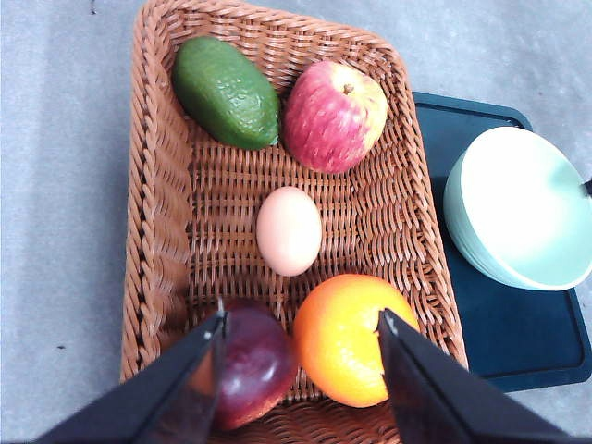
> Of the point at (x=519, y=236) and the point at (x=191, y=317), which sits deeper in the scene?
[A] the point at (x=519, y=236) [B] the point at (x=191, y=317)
A
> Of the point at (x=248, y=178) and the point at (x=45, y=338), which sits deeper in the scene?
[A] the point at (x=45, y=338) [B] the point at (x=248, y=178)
B
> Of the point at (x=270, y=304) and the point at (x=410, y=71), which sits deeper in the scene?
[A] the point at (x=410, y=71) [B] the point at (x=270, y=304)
A
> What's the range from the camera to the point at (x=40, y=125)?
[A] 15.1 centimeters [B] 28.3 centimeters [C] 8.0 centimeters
B
